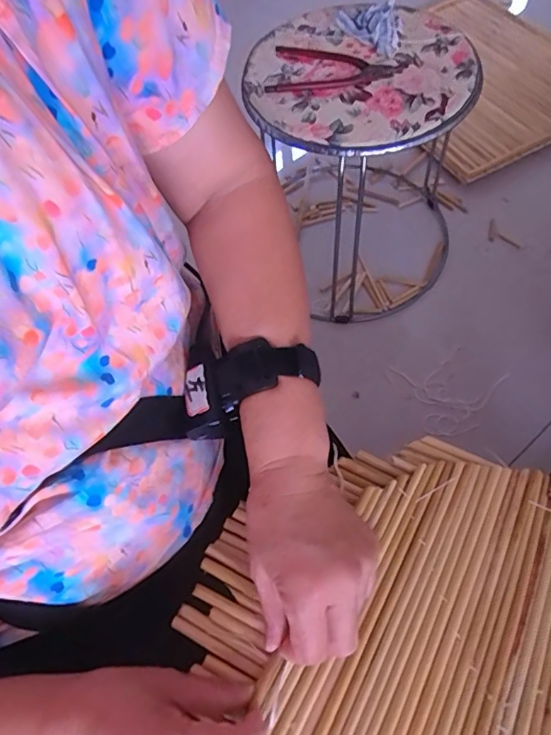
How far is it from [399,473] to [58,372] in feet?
0.926

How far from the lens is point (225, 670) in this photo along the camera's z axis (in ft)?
1.098

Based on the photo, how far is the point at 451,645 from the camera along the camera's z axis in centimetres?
33.6

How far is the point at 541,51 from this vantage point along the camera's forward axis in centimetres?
109.7

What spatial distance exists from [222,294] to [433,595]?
26.4 centimetres

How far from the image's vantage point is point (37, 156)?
20.1cm

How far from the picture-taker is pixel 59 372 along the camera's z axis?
10.66 inches

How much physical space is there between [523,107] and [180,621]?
44.95 inches

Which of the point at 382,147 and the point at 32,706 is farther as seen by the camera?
the point at 382,147

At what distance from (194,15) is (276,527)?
0.944 ft

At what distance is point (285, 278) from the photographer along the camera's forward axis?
34.8cm

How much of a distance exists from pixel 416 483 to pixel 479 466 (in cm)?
5.9

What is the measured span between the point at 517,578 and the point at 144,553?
27.2cm

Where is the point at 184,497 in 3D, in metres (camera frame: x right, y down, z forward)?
(-0.066, 0.094, 0.356)

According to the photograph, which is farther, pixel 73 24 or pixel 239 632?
pixel 239 632

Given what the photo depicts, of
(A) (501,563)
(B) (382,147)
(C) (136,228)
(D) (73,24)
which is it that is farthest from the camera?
(B) (382,147)

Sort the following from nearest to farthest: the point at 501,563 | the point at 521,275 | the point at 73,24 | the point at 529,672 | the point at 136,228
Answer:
the point at 73,24, the point at 136,228, the point at 529,672, the point at 501,563, the point at 521,275

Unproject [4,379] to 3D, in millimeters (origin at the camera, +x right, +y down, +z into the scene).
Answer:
(-121, 5, 220)

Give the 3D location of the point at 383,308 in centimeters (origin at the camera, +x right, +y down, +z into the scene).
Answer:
(17.9, -9.8, 81.8)

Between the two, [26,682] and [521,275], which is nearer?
[26,682]

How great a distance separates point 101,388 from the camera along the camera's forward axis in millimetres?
282

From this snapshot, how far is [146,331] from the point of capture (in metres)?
0.306

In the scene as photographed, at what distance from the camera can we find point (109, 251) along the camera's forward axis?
0.248m
